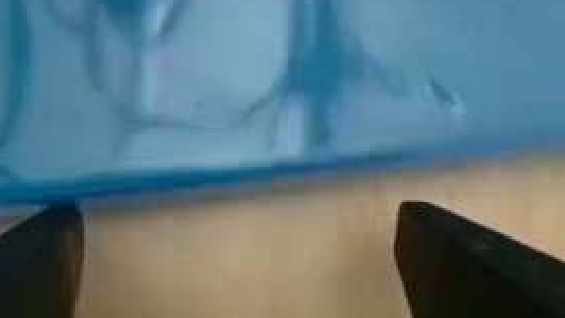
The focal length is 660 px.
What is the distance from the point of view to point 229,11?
12.6cm

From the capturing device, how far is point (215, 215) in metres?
0.12

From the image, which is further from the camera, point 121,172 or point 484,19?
point 484,19

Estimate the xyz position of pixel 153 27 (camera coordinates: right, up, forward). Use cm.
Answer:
(-2.4, 2.5, 12.2)

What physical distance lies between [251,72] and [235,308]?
43 mm

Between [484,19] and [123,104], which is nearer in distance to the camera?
[123,104]

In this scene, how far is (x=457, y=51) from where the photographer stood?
13.5 cm

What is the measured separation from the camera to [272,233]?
11.8 centimetres

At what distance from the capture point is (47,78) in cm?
11.5

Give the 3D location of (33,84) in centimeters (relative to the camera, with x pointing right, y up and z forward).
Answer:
(-4.5, 1.3, 11.4)

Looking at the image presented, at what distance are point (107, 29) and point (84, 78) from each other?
0.42 inches

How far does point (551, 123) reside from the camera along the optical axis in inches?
5.33

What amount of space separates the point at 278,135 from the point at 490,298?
1.91 inches

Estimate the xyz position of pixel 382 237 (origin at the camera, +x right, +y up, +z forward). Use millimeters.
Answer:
(17, -14, 123)

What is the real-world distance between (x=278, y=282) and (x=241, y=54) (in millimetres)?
42

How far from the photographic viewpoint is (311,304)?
0.382ft

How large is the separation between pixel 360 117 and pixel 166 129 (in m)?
0.04

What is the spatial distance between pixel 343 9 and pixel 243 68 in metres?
0.02

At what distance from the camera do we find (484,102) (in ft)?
0.44

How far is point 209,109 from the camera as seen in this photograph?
121mm
